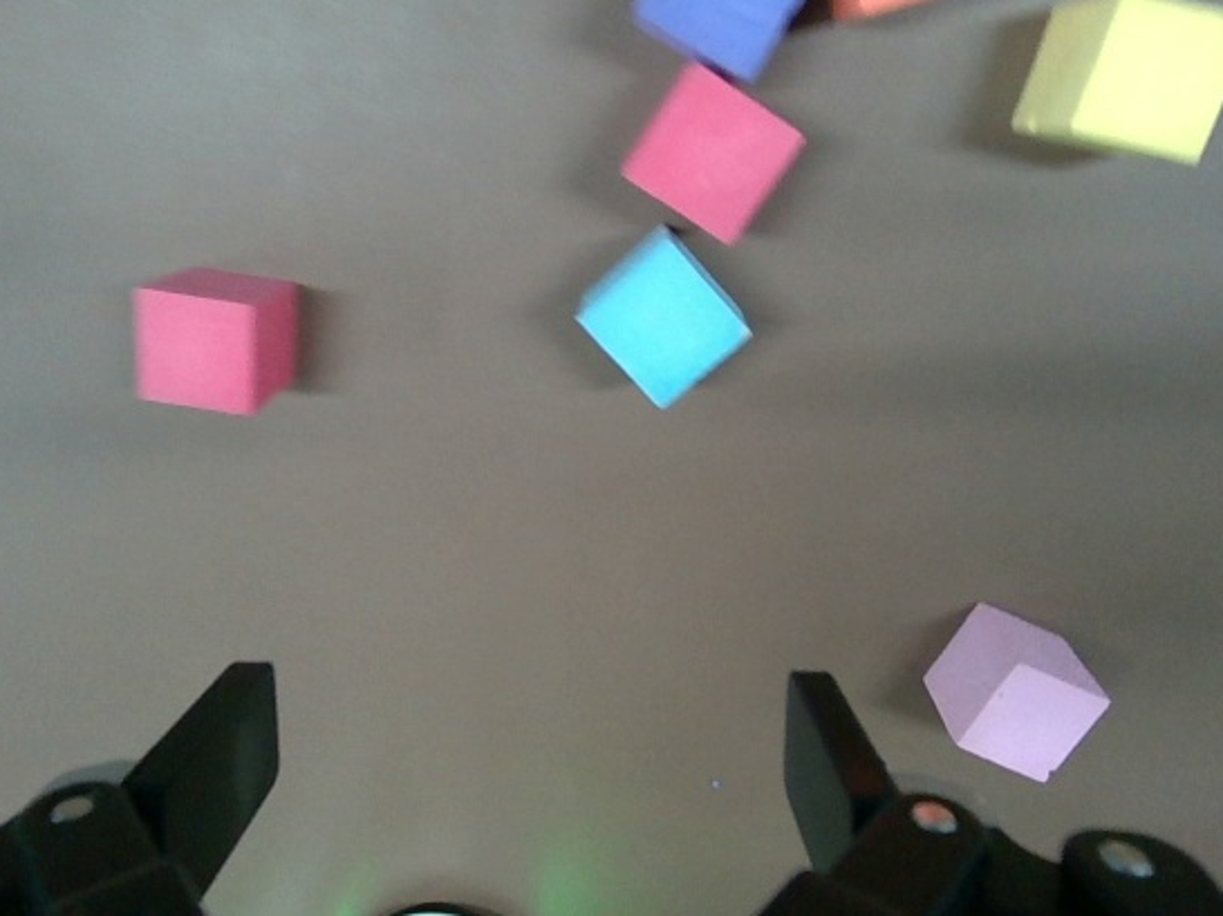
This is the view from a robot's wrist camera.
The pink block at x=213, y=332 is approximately 3.1 inches in width.
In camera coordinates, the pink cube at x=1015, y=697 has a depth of 18.6 inches.
